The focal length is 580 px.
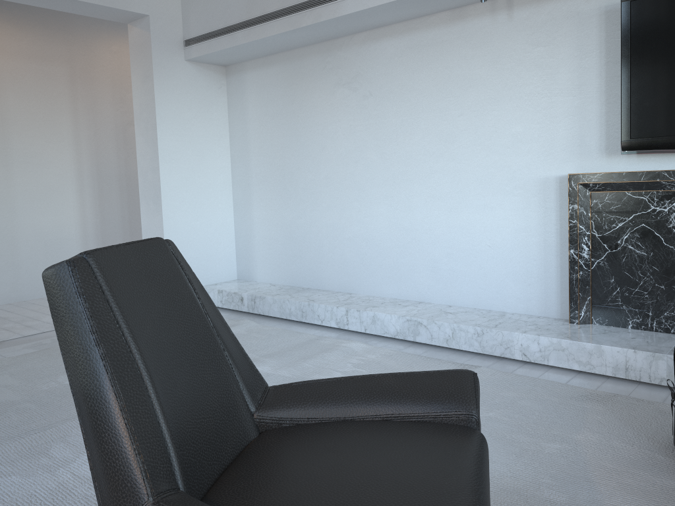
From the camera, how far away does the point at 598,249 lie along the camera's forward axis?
2.92 meters

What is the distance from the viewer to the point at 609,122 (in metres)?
2.86

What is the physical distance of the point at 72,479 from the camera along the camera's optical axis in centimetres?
188

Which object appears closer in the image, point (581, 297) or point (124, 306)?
point (124, 306)

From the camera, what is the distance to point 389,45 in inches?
144

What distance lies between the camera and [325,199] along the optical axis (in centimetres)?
413

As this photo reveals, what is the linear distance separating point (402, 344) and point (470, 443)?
2058 mm

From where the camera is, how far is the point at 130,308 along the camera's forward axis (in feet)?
3.67

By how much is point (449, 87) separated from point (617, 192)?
3.67 feet

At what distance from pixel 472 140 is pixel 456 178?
24 cm

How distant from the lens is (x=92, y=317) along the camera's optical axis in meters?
1.02

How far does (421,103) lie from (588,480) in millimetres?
2361

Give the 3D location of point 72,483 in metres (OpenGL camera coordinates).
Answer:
(-0.84, -0.81, -1.85)

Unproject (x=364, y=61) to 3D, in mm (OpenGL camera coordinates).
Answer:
(174, 1094, -3801)

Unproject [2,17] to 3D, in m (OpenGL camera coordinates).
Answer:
(-2.82, 1.79, -4.92)

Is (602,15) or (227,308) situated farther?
(227,308)

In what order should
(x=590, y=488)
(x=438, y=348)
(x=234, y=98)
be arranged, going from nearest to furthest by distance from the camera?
(x=590, y=488)
(x=438, y=348)
(x=234, y=98)

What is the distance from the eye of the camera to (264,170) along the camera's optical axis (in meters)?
4.52

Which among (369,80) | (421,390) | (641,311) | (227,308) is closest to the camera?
(421,390)

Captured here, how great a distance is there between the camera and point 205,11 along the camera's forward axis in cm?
421

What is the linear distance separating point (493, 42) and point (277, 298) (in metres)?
2.10

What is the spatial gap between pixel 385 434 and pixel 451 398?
0.61 feet

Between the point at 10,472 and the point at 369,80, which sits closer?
the point at 10,472
